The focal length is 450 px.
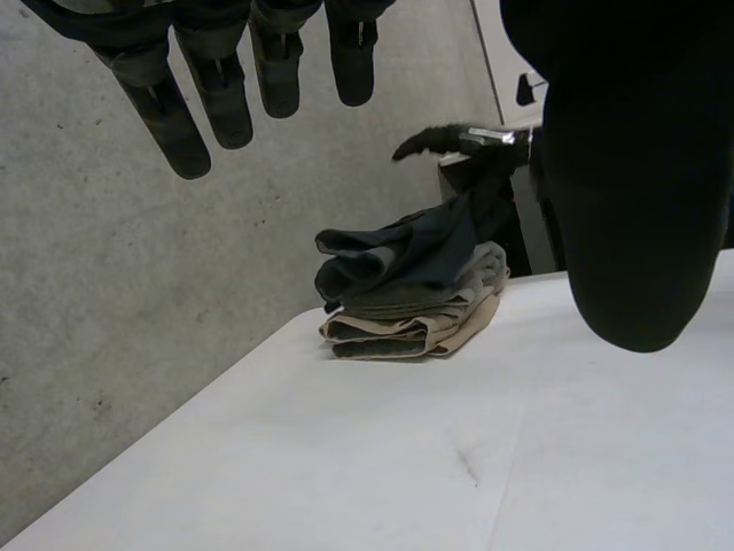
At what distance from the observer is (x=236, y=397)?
66.7 centimetres

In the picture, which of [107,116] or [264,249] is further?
[264,249]

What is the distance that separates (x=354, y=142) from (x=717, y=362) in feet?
3.425

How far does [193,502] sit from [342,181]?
0.881 m

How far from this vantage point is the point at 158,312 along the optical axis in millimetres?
710

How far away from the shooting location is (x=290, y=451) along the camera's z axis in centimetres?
48.2

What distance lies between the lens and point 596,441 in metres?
0.353

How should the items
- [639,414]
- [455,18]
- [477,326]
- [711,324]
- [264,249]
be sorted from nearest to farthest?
[639,414], [711,324], [477,326], [264,249], [455,18]

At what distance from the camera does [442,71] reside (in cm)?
192.0

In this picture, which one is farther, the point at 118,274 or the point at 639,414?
the point at 118,274

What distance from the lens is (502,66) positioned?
2107 mm

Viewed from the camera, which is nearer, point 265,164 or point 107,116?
point 107,116

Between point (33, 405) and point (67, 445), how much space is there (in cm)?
6.8

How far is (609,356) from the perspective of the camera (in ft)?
1.474

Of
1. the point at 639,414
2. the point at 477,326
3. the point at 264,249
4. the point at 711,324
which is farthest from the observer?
the point at 264,249

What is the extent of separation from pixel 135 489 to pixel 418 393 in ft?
1.138

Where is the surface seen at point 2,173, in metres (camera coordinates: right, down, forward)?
(-0.459, -0.133, 0.561)

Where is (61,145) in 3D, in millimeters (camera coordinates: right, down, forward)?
(-428, -187, 623)

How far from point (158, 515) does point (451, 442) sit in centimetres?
30.7

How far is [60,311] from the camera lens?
0.593 m

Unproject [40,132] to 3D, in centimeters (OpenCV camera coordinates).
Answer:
(-44.2, -19.8, 60.3)

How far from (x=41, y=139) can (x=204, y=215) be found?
10.37 inches

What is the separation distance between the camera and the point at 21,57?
0.597m
